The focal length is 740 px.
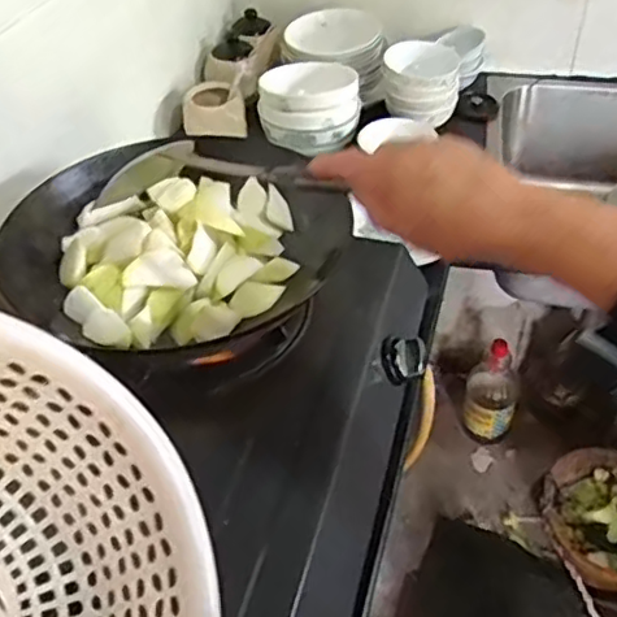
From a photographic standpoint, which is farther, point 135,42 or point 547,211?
point 135,42

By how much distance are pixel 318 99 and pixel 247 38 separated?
0.29 meters

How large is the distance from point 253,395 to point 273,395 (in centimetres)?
1.8

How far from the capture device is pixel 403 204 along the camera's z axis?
0.43 metres

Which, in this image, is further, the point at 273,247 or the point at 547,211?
the point at 273,247

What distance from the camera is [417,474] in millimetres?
1751

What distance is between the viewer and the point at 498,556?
1.51 m

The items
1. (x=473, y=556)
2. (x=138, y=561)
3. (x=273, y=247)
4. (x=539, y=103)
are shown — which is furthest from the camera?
(x=473, y=556)

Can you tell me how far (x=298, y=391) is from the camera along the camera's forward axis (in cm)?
70.7

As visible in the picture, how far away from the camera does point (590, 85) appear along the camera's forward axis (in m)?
1.27

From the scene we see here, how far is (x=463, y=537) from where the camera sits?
1515 millimetres

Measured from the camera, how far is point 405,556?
1.62 m

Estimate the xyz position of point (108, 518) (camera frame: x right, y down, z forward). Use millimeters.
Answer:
(-97, 102, 377)

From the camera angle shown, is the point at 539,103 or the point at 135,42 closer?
the point at 135,42

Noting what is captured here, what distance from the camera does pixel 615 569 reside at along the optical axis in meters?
1.42

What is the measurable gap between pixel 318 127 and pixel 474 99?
0.32 metres

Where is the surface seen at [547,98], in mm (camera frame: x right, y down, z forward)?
(434, -382, 1300)

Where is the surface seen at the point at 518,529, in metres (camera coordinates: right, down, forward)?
(0.449, 0.467, 1.608)

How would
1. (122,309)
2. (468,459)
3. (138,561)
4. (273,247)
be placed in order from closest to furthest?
(138,561)
(122,309)
(273,247)
(468,459)

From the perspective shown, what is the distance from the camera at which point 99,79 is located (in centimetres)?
118.3

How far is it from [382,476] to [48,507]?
0.35 m

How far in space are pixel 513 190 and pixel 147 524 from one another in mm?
255

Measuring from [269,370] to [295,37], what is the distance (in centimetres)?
69.3
